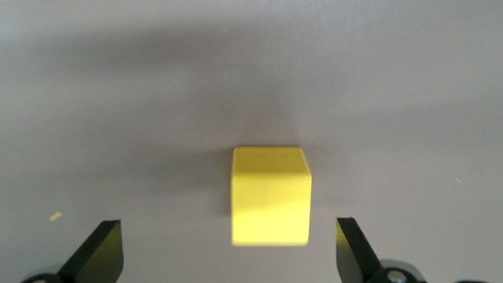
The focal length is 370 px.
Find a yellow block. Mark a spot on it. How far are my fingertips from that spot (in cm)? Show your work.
Where the fingertips would meet: pixel (229, 225), depth ≈ 16.4 cm
Yellow block: pixel (271, 185), depth ≈ 22.7 cm
Ahead = object depth - fingertip depth = 22.7 - 16.4 = 6.3 cm
Right of the fingertips ≈ 2.2 cm
Down from the fingertips ≈ -0.2 cm
Distance = √(ahead² + right² + down²) = √(6.3² + 2.2² + (-0.2)²) = 6.7 cm
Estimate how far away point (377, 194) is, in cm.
28.3
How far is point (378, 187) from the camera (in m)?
0.281
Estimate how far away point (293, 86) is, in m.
0.262
